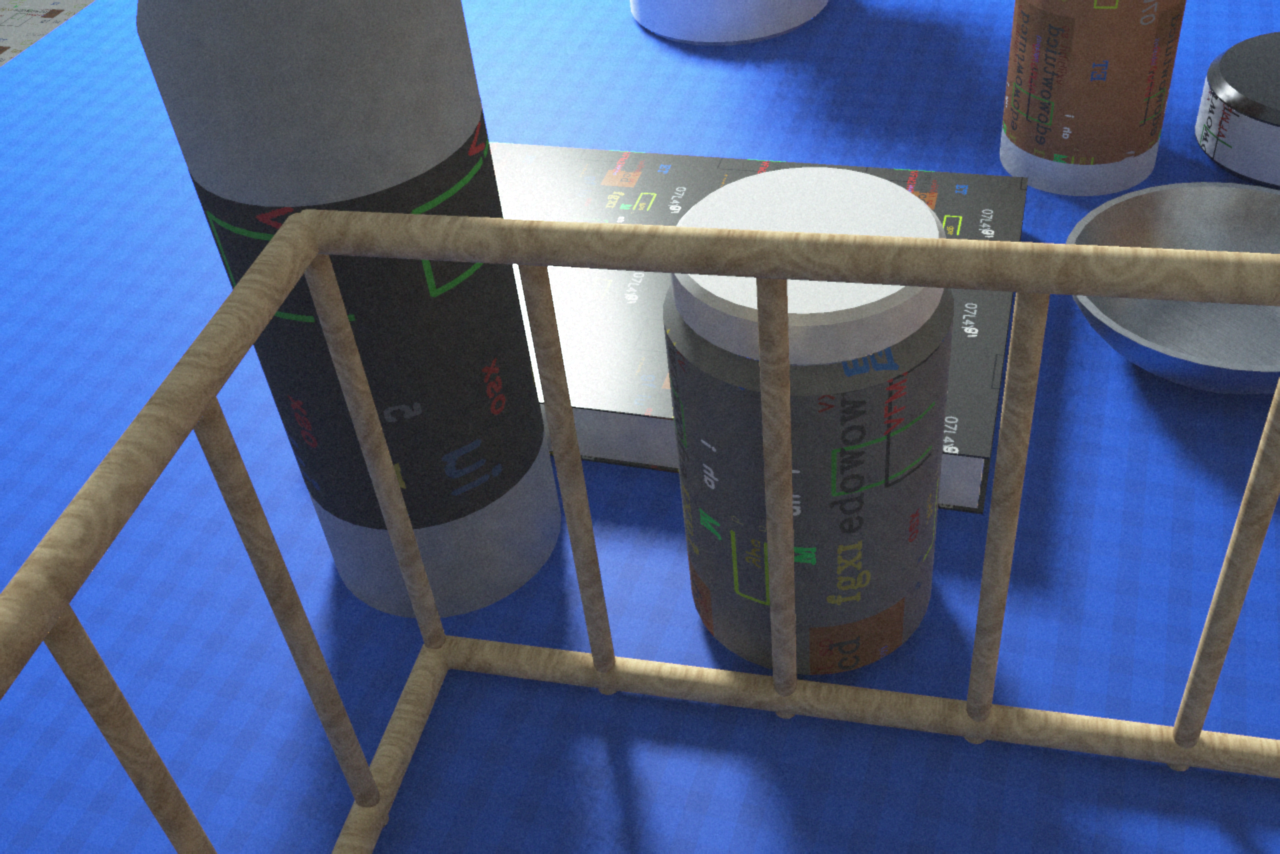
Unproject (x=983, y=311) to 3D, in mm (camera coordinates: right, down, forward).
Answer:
(120, -40, 450)

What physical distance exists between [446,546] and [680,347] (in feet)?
0.363

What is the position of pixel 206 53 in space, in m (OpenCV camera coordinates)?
(-0.094, -0.081, 0.281)

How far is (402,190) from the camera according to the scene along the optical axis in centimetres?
30.8

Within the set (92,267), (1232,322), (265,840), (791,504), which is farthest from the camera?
(92,267)

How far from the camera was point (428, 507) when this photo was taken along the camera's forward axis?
371 millimetres

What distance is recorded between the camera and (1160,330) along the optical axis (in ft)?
1.529

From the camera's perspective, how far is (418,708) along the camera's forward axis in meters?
0.364

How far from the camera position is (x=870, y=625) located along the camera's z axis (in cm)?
35.5

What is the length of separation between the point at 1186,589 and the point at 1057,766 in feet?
0.254

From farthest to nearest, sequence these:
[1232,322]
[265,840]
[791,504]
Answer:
[1232,322] → [265,840] → [791,504]

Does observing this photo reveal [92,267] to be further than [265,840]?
Yes

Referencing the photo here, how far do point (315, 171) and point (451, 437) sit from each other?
0.090 m

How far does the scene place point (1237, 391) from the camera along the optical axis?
1.383 ft

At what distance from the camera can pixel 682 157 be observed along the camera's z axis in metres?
0.548

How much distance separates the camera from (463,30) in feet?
1.025

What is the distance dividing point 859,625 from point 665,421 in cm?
10.7

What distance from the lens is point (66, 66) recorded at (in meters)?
0.739

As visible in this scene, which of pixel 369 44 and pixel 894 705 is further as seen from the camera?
pixel 894 705

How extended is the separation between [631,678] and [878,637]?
0.070m

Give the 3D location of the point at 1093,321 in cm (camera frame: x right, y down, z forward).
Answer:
(15.4, -3.6, 43.7)

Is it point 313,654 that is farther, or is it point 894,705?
point 894,705

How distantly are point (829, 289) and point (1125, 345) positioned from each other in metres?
0.179
